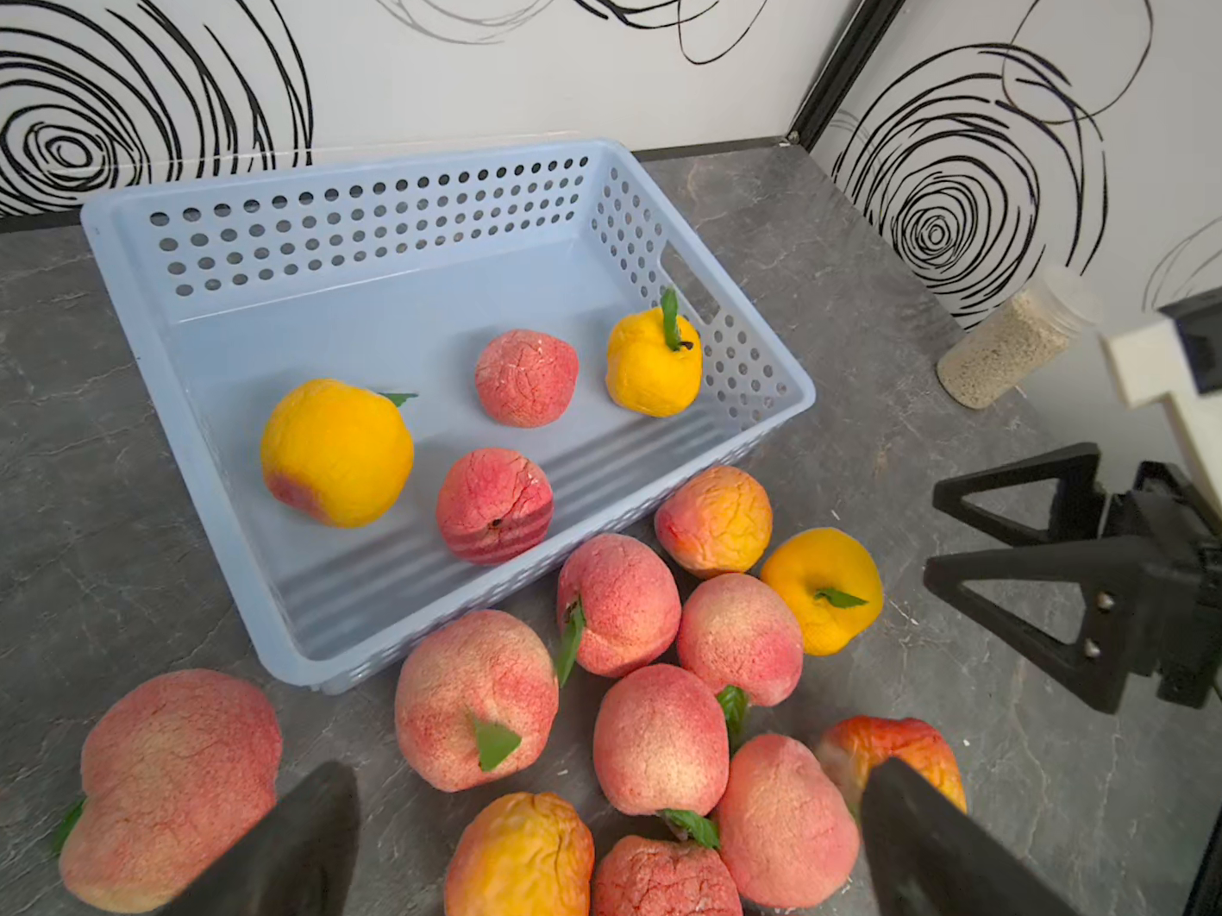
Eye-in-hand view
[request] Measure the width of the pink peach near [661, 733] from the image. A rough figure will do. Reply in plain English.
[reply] The pink peach near [661, 733] has a width of 0.06 metres.
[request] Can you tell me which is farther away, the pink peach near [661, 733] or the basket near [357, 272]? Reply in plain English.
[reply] Between the pink peach near [661, 733] and the basket near [357, 272], the more distant from the lens is the basket.
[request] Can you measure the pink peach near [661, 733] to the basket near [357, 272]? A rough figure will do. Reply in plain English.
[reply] In the real scene, the pink peach near [661, 733] and the basket near [357, 272] are separated by 0.34 metres, point to point.
